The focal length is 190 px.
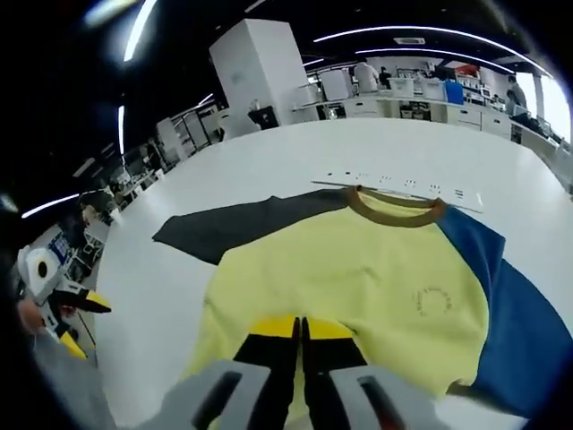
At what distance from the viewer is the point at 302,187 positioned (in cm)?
33.6

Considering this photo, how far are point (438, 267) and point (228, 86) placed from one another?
347.9 centimetres

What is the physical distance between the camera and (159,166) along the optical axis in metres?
4.330

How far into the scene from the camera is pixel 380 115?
1700mm

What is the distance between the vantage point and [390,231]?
0.644 feet

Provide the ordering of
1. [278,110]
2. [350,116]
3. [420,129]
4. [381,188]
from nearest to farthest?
[381,188], [420,129], [350,116], [278,110]

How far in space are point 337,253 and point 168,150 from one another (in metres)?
6.364

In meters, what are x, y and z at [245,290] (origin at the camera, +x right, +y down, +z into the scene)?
(-0.053, 0.065, 0.185)

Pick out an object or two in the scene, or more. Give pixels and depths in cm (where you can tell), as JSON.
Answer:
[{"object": "brown collar", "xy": [394, 208], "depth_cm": 22.4}, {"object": "blue sleeve", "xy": [515, 313]}, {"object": "dark grey sleeve", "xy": [233, 228], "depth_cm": 29.2}]

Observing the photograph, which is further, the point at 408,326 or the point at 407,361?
the point at 408,326

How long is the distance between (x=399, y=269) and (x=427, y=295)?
3.9 centimetres

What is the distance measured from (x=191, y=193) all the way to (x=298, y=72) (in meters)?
3.027

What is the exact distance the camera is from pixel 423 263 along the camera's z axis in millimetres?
151

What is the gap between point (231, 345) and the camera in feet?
0.439

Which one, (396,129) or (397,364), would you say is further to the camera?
(396,129)

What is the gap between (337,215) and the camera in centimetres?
24.5

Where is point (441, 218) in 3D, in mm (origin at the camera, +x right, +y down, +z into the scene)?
(179, -13, 183)

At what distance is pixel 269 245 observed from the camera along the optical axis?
23.7cm
